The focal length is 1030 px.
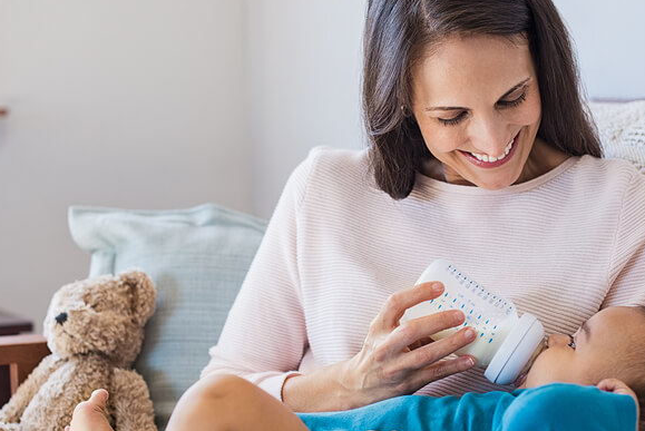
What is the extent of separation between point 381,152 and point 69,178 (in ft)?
5.02

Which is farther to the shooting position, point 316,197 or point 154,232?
point 154,232

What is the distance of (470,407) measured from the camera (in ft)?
3.71

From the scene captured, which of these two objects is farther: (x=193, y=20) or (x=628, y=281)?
(x=193, y=20)

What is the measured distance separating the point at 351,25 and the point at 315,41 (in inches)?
7.3

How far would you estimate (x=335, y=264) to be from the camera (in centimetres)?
138

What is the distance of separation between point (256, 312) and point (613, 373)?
1.73ft

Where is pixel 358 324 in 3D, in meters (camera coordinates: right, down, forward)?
(0.05, 0.14, 1.34)

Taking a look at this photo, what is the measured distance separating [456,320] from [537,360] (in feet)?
0.33

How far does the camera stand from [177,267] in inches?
71.1

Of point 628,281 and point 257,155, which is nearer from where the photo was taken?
point 628,281

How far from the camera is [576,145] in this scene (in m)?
1.41

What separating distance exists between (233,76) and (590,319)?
6.39 ft

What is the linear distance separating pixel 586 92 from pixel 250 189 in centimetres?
142

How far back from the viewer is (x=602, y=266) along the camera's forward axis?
1.29 meters

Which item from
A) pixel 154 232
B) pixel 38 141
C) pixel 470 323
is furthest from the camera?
pixel 38 141

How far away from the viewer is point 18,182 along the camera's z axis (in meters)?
2.70

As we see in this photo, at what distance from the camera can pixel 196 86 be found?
9.51 feet

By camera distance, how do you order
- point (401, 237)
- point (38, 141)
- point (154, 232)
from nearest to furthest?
point (401, 237) → point (154, 232) → point (38, 141)

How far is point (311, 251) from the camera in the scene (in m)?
1.40

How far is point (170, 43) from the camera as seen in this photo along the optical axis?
2.86 m

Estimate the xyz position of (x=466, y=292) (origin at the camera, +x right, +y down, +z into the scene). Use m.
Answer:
(0.16, 0.09, 1.17)

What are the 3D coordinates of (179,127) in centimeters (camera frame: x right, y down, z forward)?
(-40, -25, 288)
